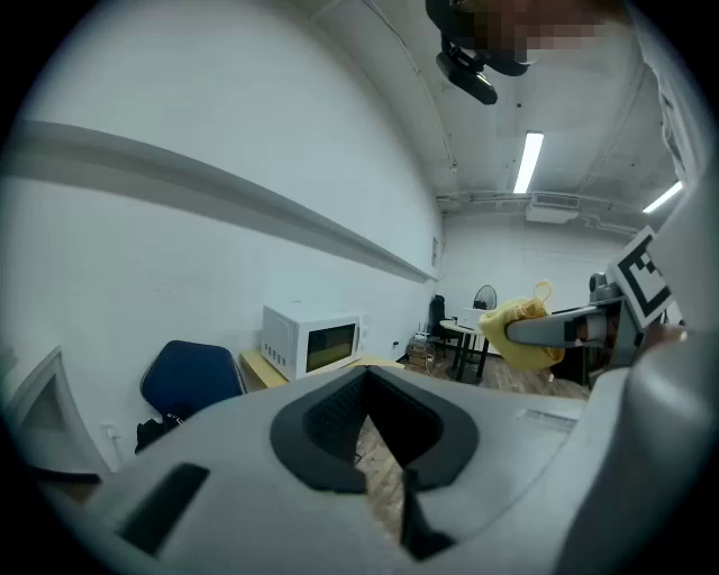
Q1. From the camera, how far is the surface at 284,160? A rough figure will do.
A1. 65 cm

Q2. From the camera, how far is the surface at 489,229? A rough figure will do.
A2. 325 cm

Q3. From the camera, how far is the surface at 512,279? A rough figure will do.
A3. 292 cm

